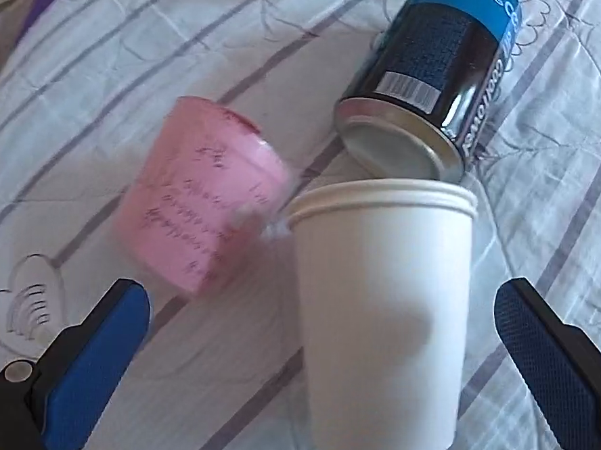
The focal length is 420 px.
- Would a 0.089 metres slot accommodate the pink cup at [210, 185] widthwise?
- yes
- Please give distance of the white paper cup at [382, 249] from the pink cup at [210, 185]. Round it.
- Just about 7 centimetres.
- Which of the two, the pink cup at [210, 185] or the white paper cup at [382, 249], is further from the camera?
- It would be the pink cup.
